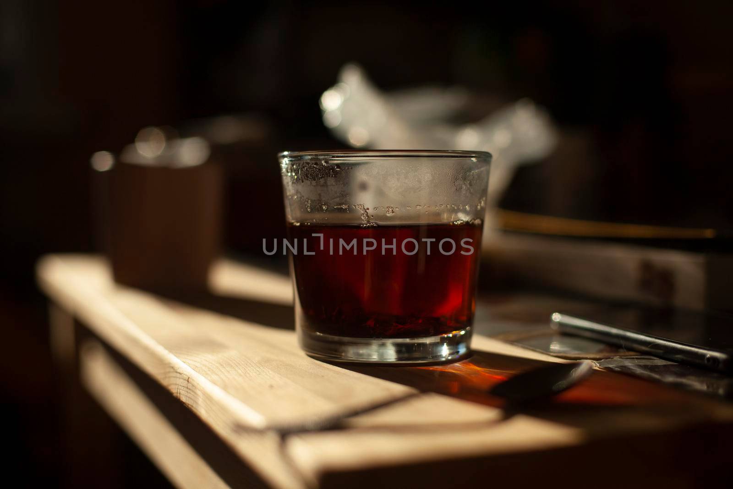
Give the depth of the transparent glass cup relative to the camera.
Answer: ~39.6 cm
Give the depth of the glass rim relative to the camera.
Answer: ~38.7 cm
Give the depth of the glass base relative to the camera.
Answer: ~39.1 cm
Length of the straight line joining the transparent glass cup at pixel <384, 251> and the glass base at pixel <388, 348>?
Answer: ~3.7 cm
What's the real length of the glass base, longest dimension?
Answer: ~6.5 cm
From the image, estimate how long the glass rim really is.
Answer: ~8.2 cm
